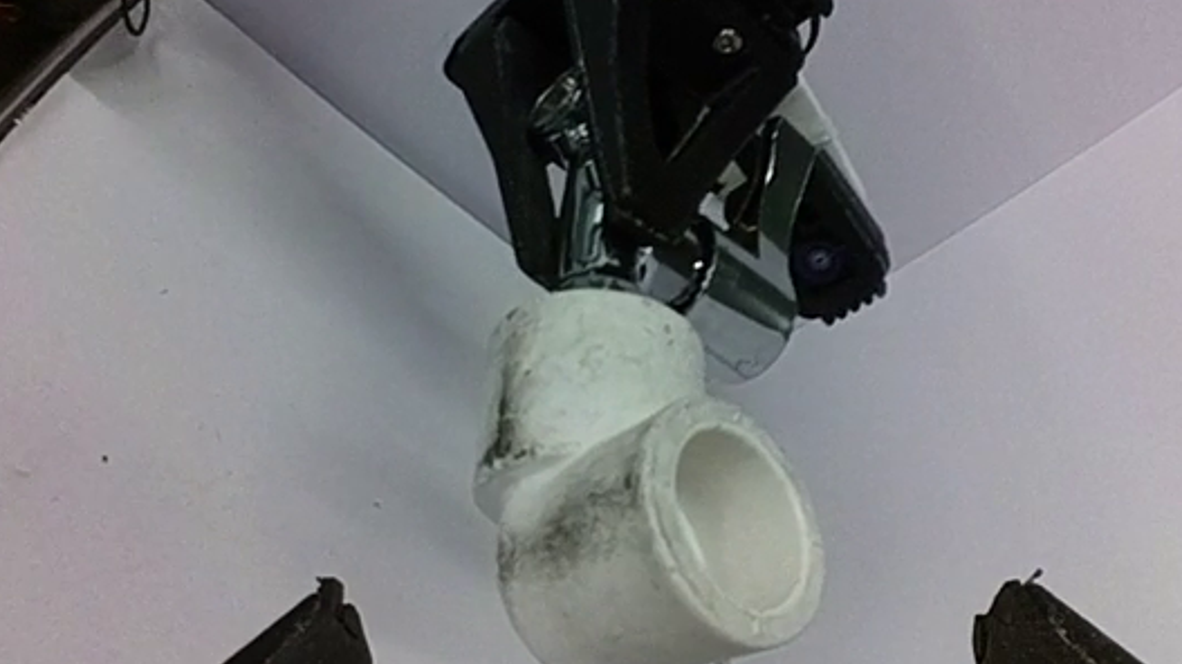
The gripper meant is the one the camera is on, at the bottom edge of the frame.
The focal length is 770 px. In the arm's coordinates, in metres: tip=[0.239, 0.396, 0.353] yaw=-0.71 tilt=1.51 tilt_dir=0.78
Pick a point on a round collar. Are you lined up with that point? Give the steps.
Round collar: at (653, 496)
Spot straight below the gripper: (689, 641)
Gap right in the image: about -0.025 m
Gap up in the image: about 0.002 m
Image right, in the arm's axes = (cos(yaw), sin(yaw)) = (cos(-0.71), sin(-0.71)) = (0.758, -0.652)
Image up, in the arm's axes = (-sin(yaw), cos(yaw)) = (0.652, 0.758)
Move = gap right * image right + gap up * image up = -0.025 * (0.758, -0.652) + 0.002 * (0.652, 0.758) = (-0.018, 0.018) m
Goal = tip + move = (0.239, 0.396) + (-0.018, 0.018) = (0.221, 0.414) m
Distance to move = sqrt((-0.018)^2 + 0.018^2) = 0.025 m
Lined up (within 0.02 m)? 0.025 >= 0.02, so no
